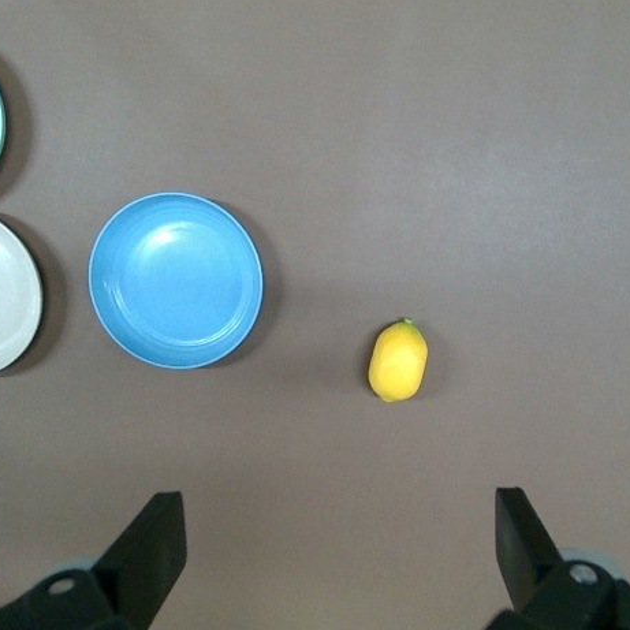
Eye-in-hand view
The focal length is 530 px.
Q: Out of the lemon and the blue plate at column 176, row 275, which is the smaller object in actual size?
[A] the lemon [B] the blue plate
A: [A]
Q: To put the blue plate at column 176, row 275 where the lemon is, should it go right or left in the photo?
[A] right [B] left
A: [A]
